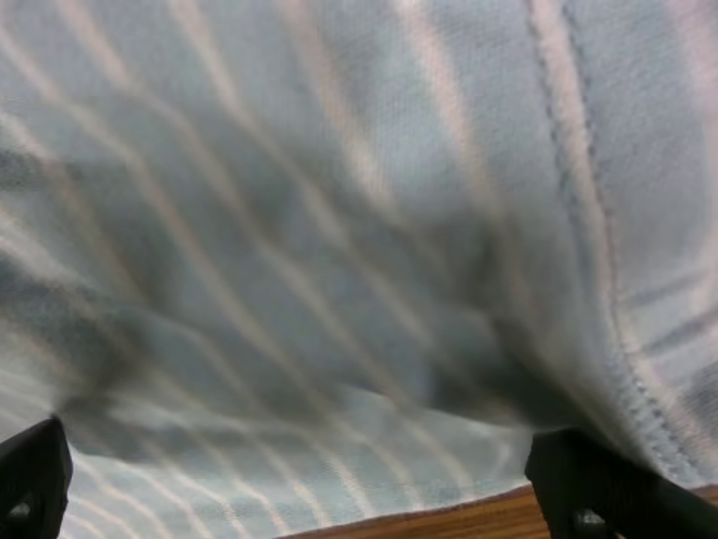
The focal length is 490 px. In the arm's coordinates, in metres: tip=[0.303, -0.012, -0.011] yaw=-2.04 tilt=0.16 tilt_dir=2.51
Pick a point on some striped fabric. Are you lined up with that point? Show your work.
Striped fabric: pixel (332, 240)
Spot straight below the gripper: (312, 432)
Error right in the image ≈ 0.003 m
Error up in the image ≈ 0.044 m
Image right, in the arm's axes = (cos(yaw), sin(yaw)) = (cos(-2.04), sin(-2.04)) = (-0.452, -0.892)
Image up, in the arm's axes = (-sin(yaw), cos(yaw)) = (0.892, -0.452)
Move = error right × image right + error up × image up = 0.003 × (-0.452, -0.892) + 0.044 × (0.892, -0.452) = (0.038, -0.023) m
New position = tip + move = (0.303, -0.012) + (0.038, -0.023) = (0.341, -0.035) m
Length of the move = √(0.038² + (-0.023)²) = 0.044 m
Lined up (within 0.02 m)? 0.044 ≥ 0.02, so no
